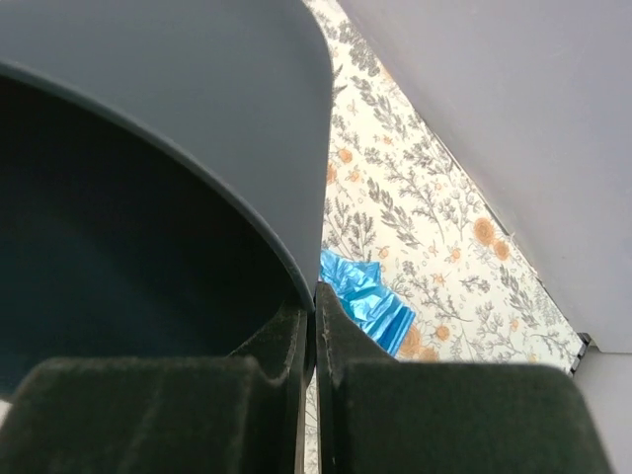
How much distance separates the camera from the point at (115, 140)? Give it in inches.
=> 7.0
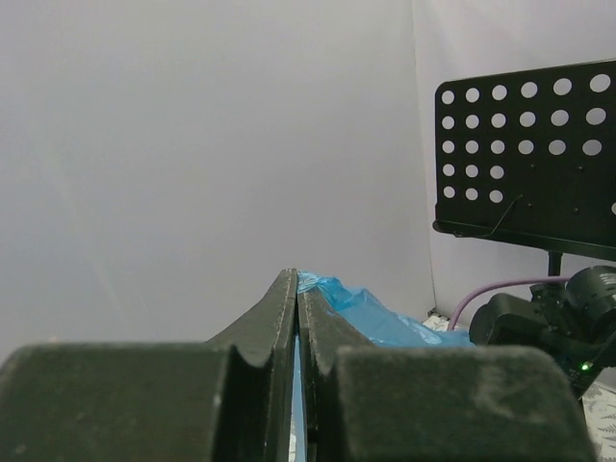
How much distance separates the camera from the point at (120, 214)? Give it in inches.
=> 24.6
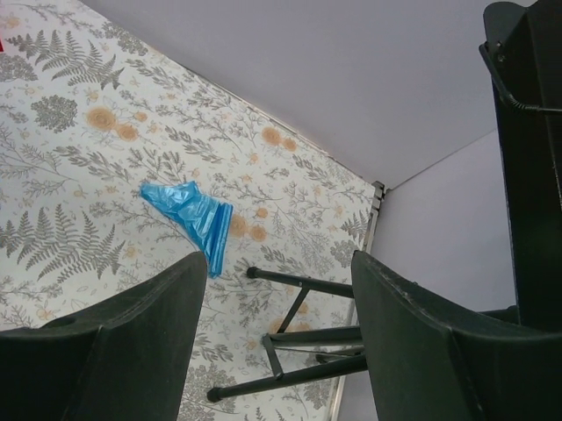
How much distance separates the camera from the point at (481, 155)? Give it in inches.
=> 22.2
